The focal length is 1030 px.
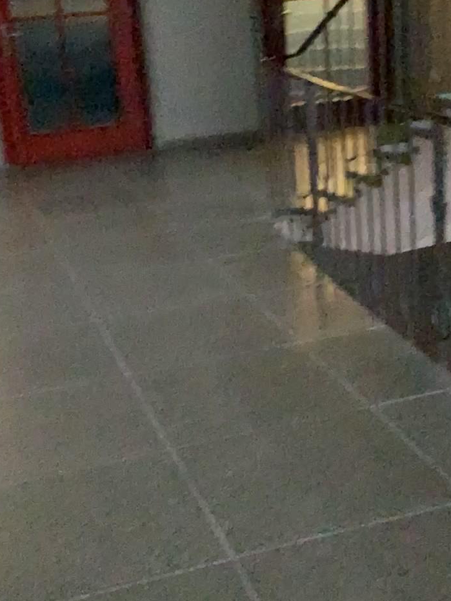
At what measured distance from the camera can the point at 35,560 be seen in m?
2.68

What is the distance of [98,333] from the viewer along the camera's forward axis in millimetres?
4277

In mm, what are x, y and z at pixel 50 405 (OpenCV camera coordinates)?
(-607, 364, 3618)

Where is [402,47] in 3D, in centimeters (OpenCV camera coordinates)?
(83, -119, 475)

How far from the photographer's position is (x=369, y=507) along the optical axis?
281cm

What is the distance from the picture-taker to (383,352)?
3.83 m

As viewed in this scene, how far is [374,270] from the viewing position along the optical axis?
4020mm

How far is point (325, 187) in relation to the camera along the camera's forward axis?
14.3ft

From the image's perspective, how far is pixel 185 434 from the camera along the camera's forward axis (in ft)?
10.9

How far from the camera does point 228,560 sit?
8.59ft

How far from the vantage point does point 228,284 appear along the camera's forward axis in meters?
4.76
